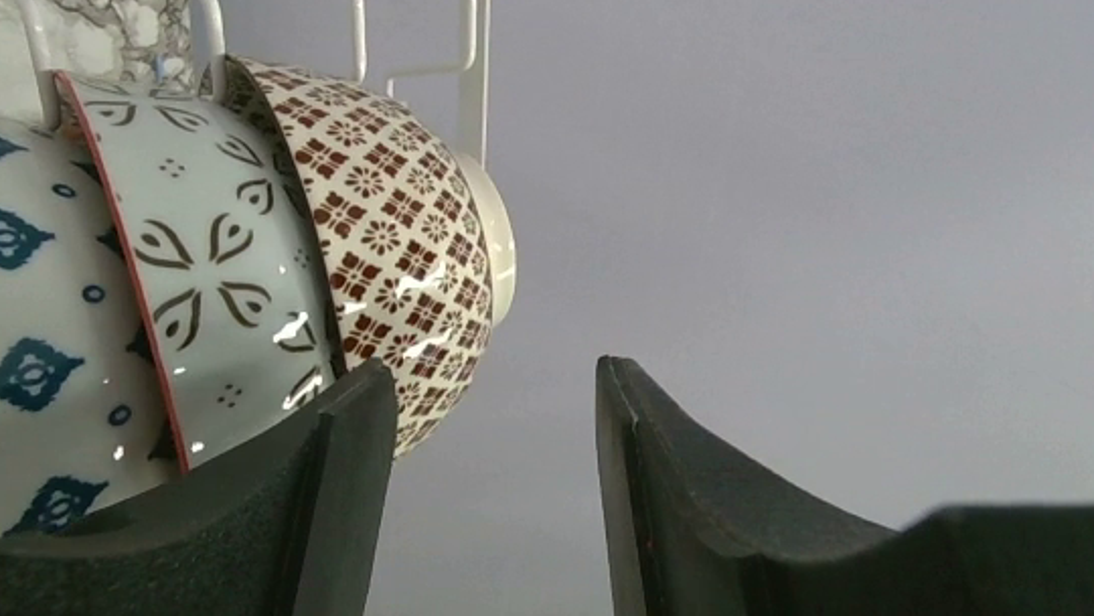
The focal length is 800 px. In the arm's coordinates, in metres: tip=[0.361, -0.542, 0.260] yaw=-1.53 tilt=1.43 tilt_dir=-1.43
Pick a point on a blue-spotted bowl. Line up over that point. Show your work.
Blue-spotted bowl: pixel (23, 406)
Going straight down, the gripper lands at: (333, 355)
Gap right in the image ~ -0.031 m
Gap up in the image ~ 0.019 m (measured in the arm's xy plane; from this camera angle, the point appears below the landing spot)
Image right, in the arm's axes = (cos(yaw), sin(yaw)) = (cos(-1.53), sin(-1.53)) = (0.041, -0.999)
Image up, in the arm's axes = (-sin(yaw), cos(yaw)) = (0.999, 0.041)
Move = gap right * image right + gap up * image up = -0.031 * (0.041, -0.999) + 0.019 * (0.999, 0.041) = (0.018, 0.032) m
Target = tip + move = (0.361, -0.542) + (0.018, 0.032) = (0.379, -0.510) m
Length of the move = sqrt(0.018**2 + 0.032**2) = 0.037 m
Lined up already (within 0.02 m)? 0.037 >= 0.02, so no
